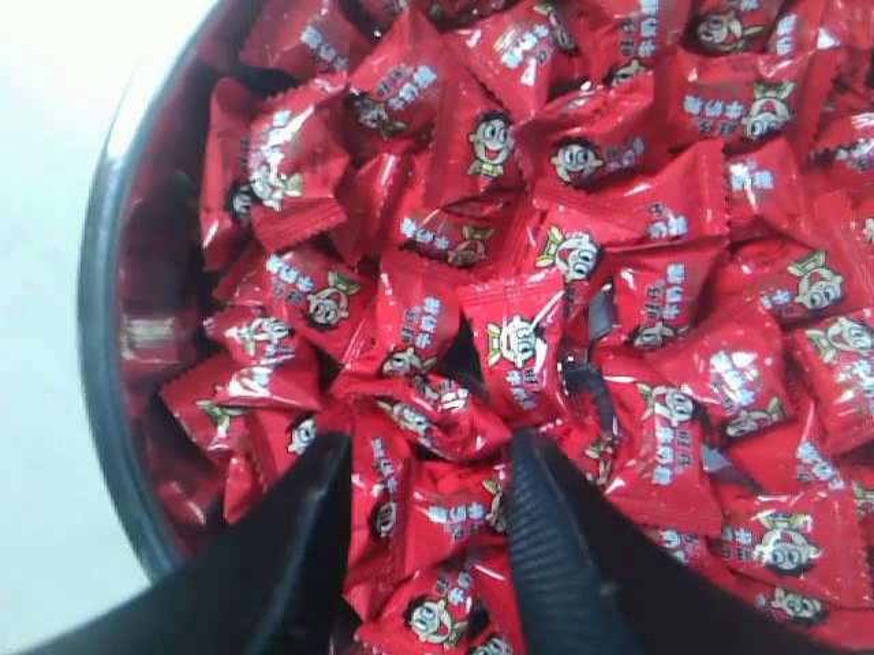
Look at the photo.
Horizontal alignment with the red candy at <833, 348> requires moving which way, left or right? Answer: right
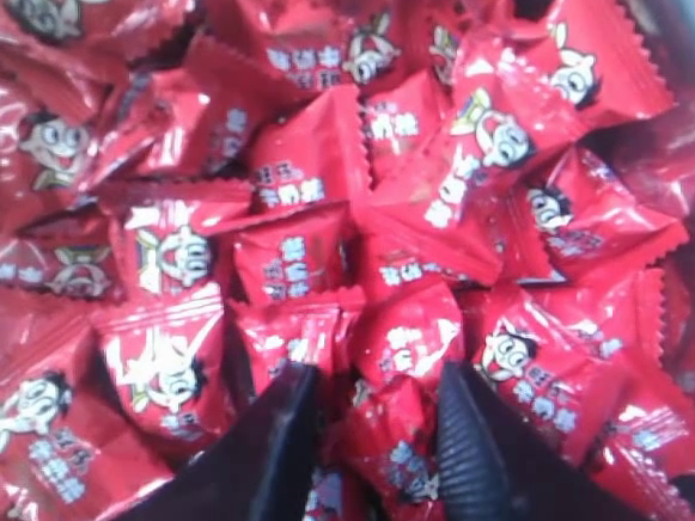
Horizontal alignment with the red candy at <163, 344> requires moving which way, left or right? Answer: left
